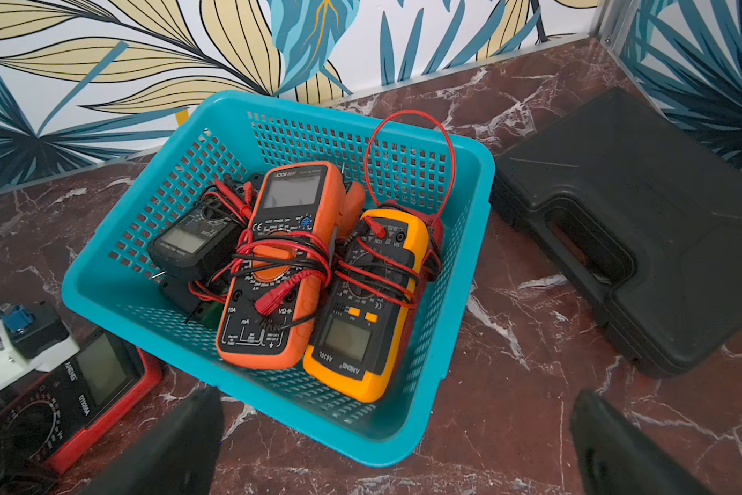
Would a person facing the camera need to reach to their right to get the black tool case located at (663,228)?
No.
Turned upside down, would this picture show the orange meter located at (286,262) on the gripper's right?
Yes.
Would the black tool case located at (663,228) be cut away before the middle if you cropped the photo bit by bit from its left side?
No.
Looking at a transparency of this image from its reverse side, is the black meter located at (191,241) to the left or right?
Right.
